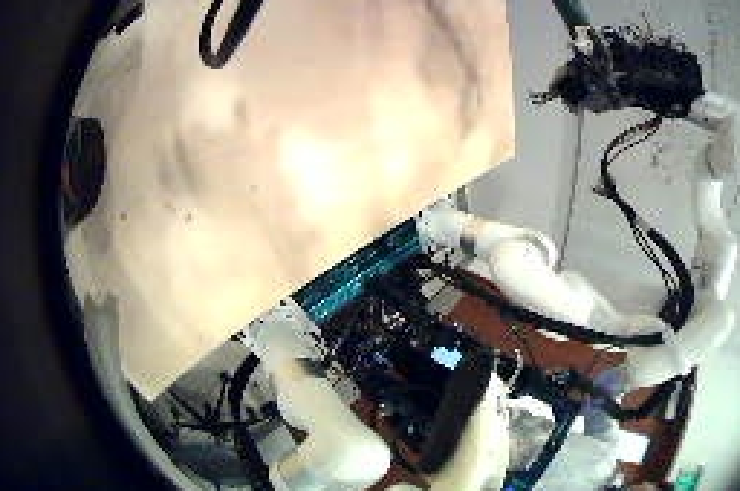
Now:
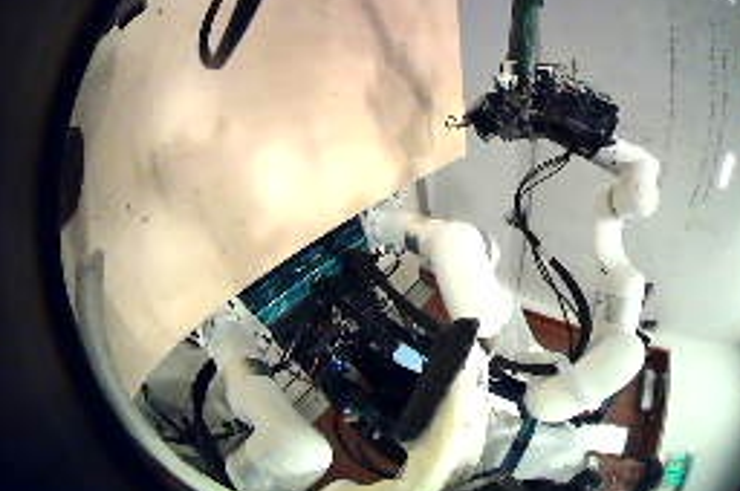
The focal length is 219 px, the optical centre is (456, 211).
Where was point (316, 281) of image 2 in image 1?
[367, 281]
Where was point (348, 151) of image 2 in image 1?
[406, 152]
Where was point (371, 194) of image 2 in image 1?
[427, 196]
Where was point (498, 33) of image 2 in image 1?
[544, 30]
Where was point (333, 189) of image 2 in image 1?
[392, 190]
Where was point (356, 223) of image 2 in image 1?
[409, 224]
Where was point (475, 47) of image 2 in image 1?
[516, 45]
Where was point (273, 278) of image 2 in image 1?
[323, 279]
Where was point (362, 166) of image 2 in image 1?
[420, 167]
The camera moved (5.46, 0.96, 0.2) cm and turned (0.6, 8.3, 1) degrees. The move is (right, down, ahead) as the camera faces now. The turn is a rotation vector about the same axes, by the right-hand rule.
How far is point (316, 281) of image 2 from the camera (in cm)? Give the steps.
In image 1: (367, 281)
Lens distortion: too large to triangulate
Depth by eye ≈ 43.4 cm
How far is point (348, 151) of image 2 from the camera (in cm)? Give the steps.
In image 1: (406, 152)
Lens distortion: too large to triangulate
Depth by eye ≈ 39.8 cm
